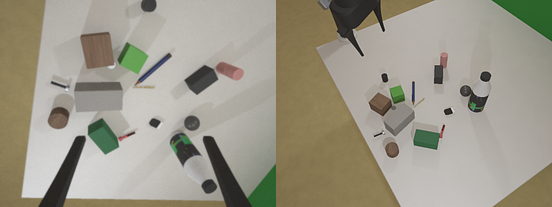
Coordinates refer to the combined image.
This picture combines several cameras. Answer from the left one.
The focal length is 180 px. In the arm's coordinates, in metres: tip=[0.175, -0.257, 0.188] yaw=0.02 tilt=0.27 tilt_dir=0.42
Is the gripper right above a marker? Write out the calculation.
Marker: pixel (153, 68)
Where the gripper would land: (111, 57)
Error right in the image ≈ 0.096 m
Error up in the image ≈ -0.040 m
Image right, in the arm's axes = (cos(yaw), sin(yaw)) = (cos(0.02), sin(0.02)) = (1.000, 0.020)
Image up, in the arm's axes = (-sin(yaw), cos(yaw)) = (-0.020, 1.000)
Move = error right × image right + error up × image up = 0.096 × (1.000, 0.020) + (-0.040) × (-0.020, 1.000) = (0.097, -0.038) m
Goal = tip + move = (0.175, -0.257) + (0.097, -0.038) = (0.272, -0.295) m
Distance to move = √(0.097² + (-0.038)²) = 0.104 m
Lined up (within 0.02 m)? 0.104 ≥ 0.02, so no
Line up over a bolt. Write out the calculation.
Bolt: pixel (61, 85)
Where the gripper would land: (111, 57)
Error right in the image ≈ -0.108 m
Error up in the image ≈ -0.060 m
Image right, in the arm's axes = (cos(yaw), sin(yaw)) = (cos(0.02), sin(0.02)) = (1.000, 0.020)
Image up, in the arm's axes = (-sin(yaw), cos(yaw)) = (-0.020, 1.000)
Move = error right × image right + error up × image up = -0.108 × (1.000, 0.020) + (-0.060) × (-0.020, 1.000) = (-0.107, -0.062) m
Goal = tip + move = (0.175, -0.257) + (-0.107, -0.062) = (0.068, -0.319) m
Distance to move = √((-0.107)² + (-0.062)²) = 0.124 m
Lined up before the move (within 0.02 m)? 0.124 ≥ 0.02, so no
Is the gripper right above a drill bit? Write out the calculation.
Drill bit: pixel (144, 87)
Where the gripper would land: (111, 57)
Error right in the image ≈ 0.076 m
Error up in the image ≈ -0.087 m
Image right, in the arm's axes = (cos(yaw), sin(yaw)) = (cos(0.02), sin(0.02)) = (1.000, 0.020)
Image up, in the arm's axes = (-sin(yaw), cos(yaw)) = (-0.020, 1.000)
Move = error right × image right + error up × image up = 0.076 × (1.000, 0.020) + (-0.087) × (-0.020, 1.000) = (0.078, -0.085) m
Goal = tip + move = (0.175, -0.257) + (0.078, -0.085) = (0.253, -0.342) m
Distance to move = √(0.078² + (-0.085)²) = 0.115 m
Lined up (within 0.02 m)? 0.115 ≥ 0.02, so no
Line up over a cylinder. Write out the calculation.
Cylinder: pixel (148, 5)
Where the gripper would land: (111, 57)
Error right in the image ≈ 0.079 m
Error up in the image ≈ 0.087 m
Image right, in the arm's axes = (cos(yaw), sin(yaw)) = (cos(0.02), sin(0.02)) = (1.000, 0.020)
Image up, in the arm's axes = (-sin(yaw), cos(yaw)) = (-0.020, 1.000)
Move = error right × image right + error up × image up = 0.079 × (1.000, 0.020) + 0.087 × (-0.020, 1.000) = (0.077, 0.089) m
Goal = tip + move = (0.175, -0.257) + (0.077, 0.089) = (0.252, -0.168) m
Distance to move = √(0.077² + 0.089²) = 0.118 m
Lined up before the move (within 0.02 m)? 0.118 ≥ 0.02, so no
